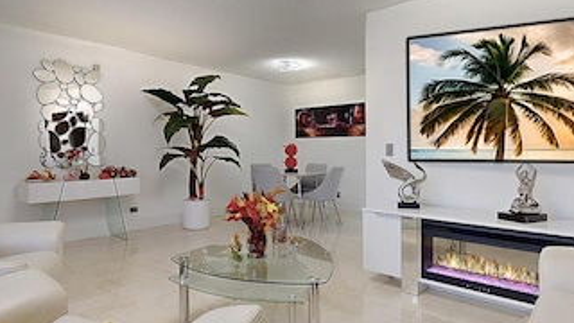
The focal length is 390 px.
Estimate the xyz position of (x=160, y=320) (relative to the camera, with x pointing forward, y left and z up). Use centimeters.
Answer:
(245, 80, -98)

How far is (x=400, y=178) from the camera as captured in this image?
3.08 m

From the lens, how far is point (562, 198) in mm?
2804

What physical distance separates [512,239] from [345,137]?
4.43 m

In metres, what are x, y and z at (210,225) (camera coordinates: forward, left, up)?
(5.51, 1.09, -0.88)

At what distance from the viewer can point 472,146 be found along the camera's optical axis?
292cm

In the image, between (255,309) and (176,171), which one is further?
(176,171)

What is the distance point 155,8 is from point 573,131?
340 cm

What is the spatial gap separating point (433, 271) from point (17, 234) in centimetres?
274

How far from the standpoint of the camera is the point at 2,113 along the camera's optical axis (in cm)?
398

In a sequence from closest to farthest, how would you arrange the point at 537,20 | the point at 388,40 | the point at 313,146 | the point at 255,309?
1. the point at 255,309
2. the point at 537,20
3. the point at 388,40
4. the point at 313,146

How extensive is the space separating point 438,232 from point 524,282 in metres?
0.57

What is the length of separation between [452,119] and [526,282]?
3.88ft

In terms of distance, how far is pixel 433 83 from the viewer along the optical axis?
9.95 feet

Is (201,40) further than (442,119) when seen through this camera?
Yes

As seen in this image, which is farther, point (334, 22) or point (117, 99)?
point (117, 99)

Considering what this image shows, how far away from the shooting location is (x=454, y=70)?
2948mm

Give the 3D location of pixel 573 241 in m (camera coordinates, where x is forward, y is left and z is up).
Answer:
(2.39, -1.66, -0.46)

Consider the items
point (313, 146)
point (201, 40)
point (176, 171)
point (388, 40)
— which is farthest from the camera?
point (313, 146)

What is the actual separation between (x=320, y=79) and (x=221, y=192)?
2.70 metres

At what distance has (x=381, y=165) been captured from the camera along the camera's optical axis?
3529 millimetres

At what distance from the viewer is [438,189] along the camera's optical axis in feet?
10.6

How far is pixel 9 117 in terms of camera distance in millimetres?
4043
